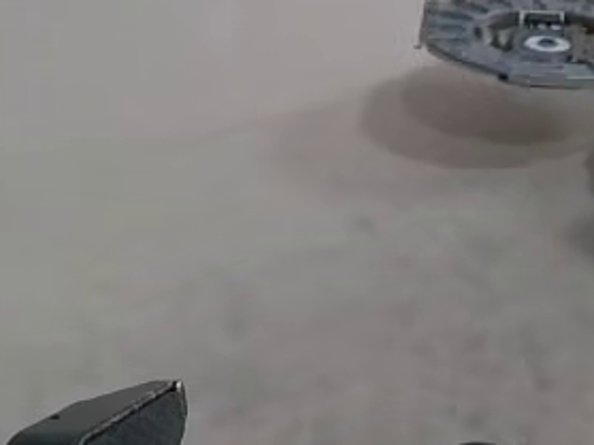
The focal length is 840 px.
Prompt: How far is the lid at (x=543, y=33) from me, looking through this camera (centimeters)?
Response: I'd say 31.2 cm.

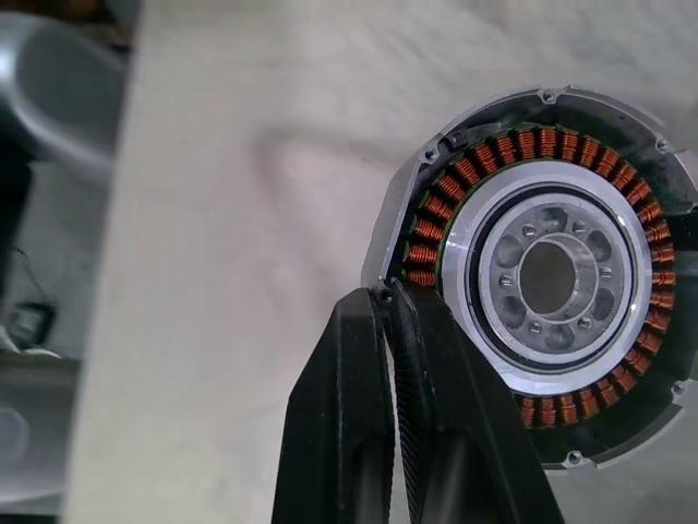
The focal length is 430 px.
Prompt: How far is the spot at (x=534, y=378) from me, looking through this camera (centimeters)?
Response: I'd say 10.3 cm.

